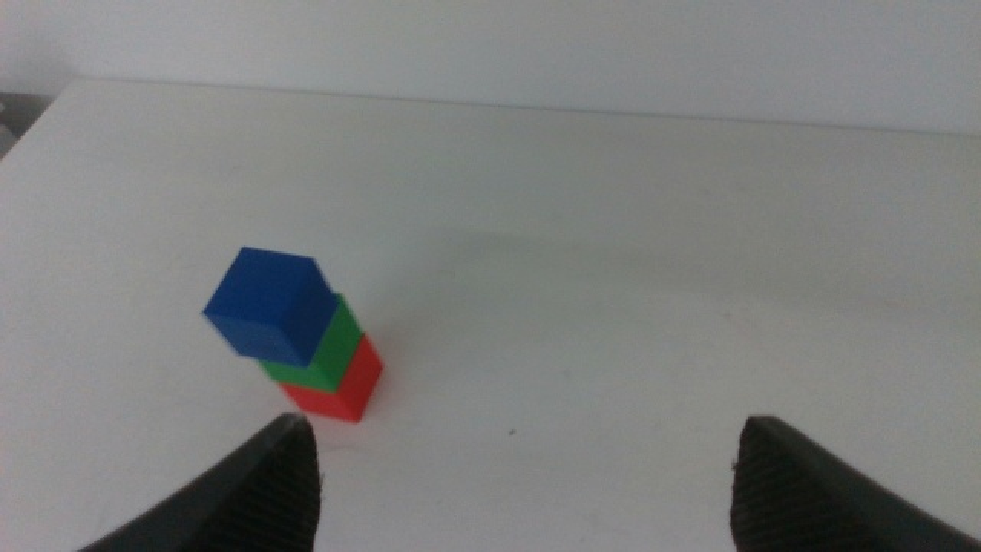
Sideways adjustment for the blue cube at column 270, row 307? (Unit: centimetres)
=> 13.4 centimetres left
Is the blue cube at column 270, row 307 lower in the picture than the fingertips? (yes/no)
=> no
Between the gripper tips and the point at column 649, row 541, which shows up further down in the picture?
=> the point at column 649, row 541
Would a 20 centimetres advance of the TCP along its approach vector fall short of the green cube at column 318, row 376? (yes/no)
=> yes
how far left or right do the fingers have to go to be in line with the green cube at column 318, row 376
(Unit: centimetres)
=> 11.8 centimetres left
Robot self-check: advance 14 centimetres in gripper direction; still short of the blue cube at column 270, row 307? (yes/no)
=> yes
